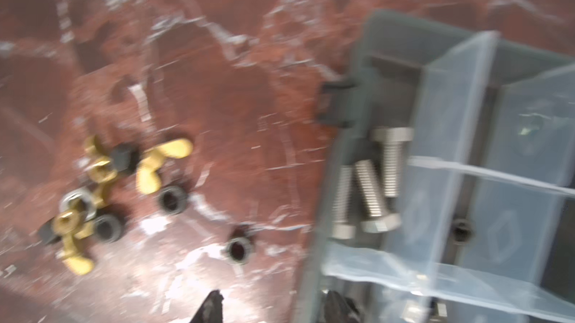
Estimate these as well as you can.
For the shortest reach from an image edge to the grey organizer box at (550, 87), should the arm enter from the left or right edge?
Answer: right
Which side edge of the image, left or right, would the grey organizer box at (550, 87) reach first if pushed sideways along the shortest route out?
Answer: right
